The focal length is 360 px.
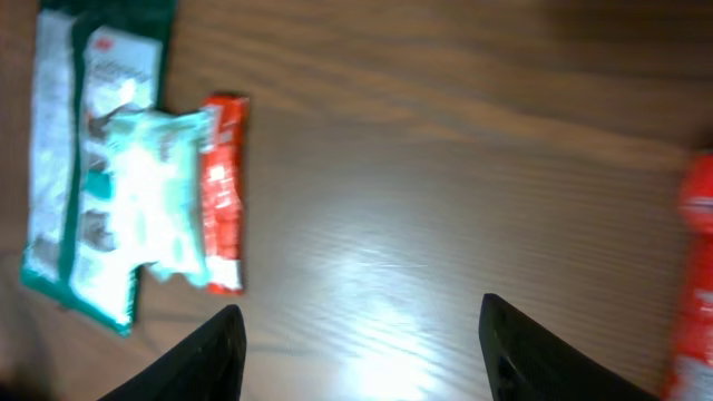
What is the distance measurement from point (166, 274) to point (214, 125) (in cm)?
14.3

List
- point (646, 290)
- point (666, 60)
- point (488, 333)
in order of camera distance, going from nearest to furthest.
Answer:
point (488, 333) < point (666, 60) < point (646, 290)

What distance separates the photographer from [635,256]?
200 mm

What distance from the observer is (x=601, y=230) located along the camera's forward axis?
0.203 metres

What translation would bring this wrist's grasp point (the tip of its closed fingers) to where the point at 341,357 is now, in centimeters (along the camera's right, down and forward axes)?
(-0.9, 8.5, 17.8)

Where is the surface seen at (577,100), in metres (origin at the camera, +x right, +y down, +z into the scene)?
(0.122, -0.054, 0.195)

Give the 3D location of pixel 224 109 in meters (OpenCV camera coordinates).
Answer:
(-0.092, -0.064, 0.257)

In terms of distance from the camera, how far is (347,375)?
274 mm

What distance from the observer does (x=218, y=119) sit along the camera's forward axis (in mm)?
257

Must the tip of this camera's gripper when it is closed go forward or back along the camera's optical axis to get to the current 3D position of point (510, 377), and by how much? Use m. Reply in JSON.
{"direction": "back", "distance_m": 0.019}

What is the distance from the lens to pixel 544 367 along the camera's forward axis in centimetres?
6.0

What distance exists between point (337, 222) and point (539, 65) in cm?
15.6

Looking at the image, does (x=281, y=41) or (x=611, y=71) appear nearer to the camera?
(x=611, y=71)

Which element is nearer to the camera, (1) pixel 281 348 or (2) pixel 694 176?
(2) pixel 694 176

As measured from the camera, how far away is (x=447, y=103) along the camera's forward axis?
0.711 ft

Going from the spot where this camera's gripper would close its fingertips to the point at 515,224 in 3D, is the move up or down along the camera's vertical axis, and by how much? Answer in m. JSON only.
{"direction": "up", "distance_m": 0.020}

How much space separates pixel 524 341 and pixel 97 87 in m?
0.336

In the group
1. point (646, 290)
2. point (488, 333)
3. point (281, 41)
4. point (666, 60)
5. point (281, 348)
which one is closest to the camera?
point (488, 333)

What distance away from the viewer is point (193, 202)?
26.8 cm

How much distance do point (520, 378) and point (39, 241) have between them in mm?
426

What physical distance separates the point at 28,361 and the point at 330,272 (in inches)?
15.77

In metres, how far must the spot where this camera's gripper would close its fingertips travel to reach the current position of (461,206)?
0.150

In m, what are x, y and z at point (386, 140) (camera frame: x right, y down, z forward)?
(0.021, -0.037, 0.232)

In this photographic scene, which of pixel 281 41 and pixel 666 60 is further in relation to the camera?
pixel 281 41

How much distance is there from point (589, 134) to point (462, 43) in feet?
0.283

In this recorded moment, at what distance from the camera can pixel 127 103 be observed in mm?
278

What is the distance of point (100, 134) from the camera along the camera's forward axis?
0.286 meters
